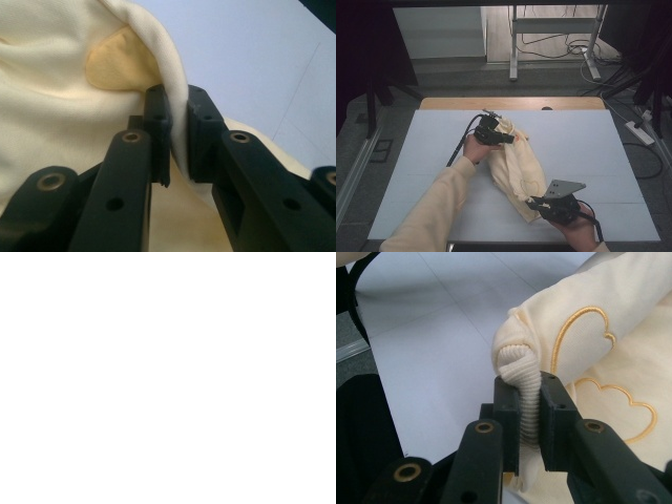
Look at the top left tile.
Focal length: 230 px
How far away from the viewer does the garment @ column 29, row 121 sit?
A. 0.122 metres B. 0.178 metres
A. 0.122 metres
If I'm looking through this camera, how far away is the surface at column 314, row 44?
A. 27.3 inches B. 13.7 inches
B. 13.7 inches
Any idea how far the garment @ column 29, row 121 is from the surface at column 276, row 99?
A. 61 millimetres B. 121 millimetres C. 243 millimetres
C. 243 millimetres
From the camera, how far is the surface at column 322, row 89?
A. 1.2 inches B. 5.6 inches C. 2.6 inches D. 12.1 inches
D. 12.1 inches
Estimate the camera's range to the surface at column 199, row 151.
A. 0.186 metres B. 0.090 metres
B. 0.090 metres
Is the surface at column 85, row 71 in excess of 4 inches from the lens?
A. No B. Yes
B. Yes
